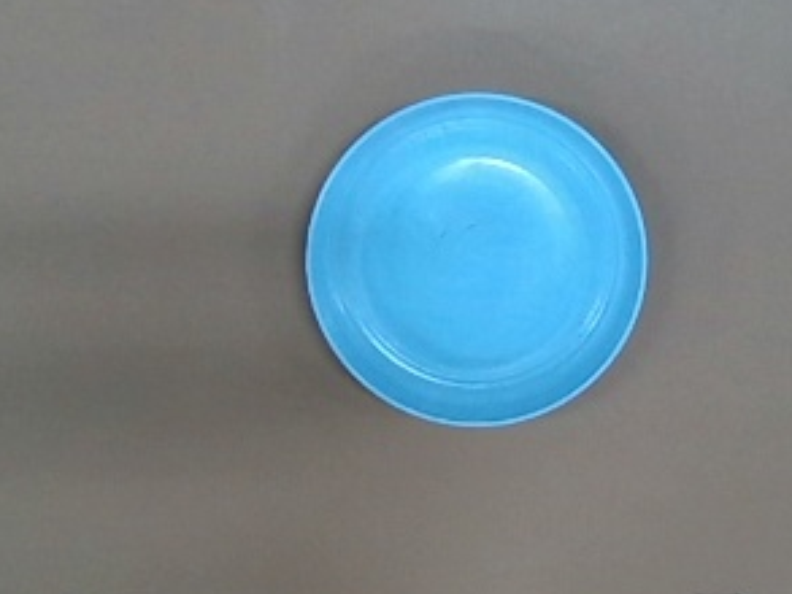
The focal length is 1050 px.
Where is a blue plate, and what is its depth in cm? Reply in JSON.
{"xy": [477, 249], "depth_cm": 62.8}
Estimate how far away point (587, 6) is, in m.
0.605
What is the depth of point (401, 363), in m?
0.637
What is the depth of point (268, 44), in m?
0.611
